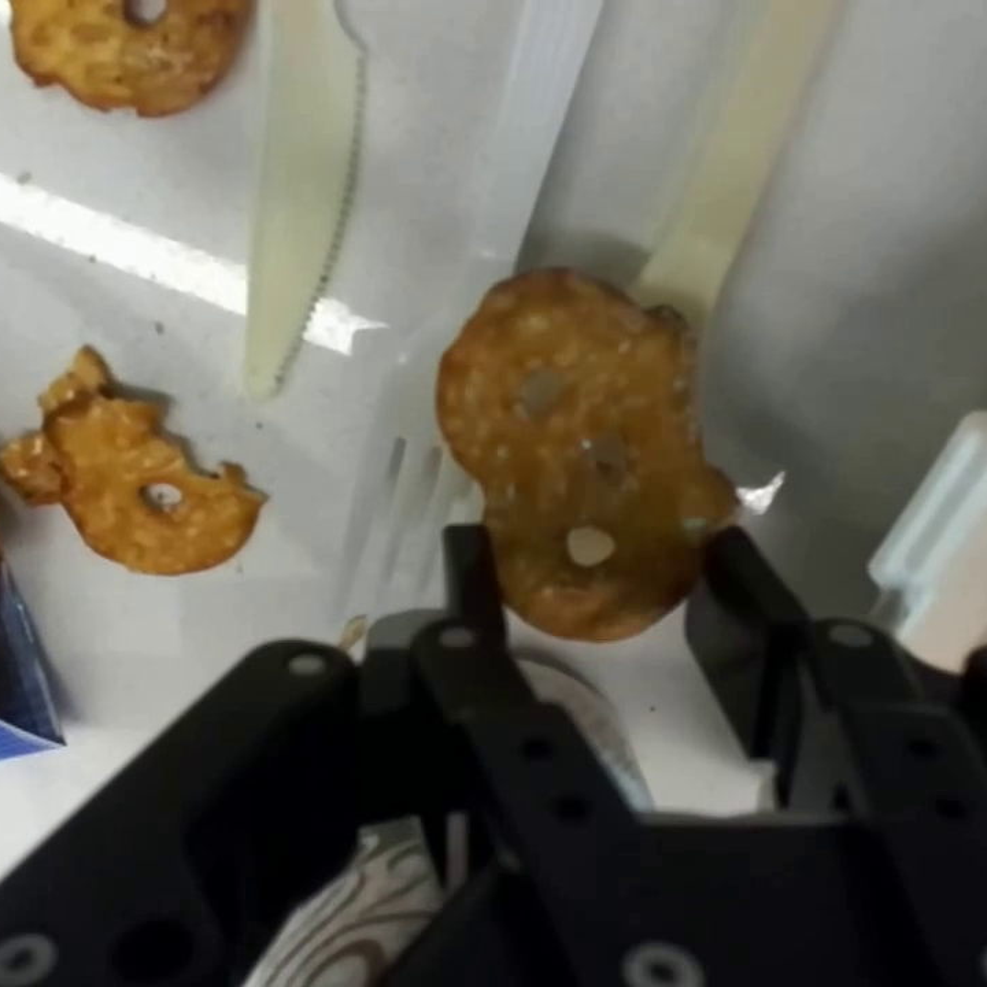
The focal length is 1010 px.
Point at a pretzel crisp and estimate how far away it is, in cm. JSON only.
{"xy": [562, 413], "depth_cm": 15.7}
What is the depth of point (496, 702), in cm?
11.2
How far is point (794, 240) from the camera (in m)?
0.169
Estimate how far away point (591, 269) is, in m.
0.173
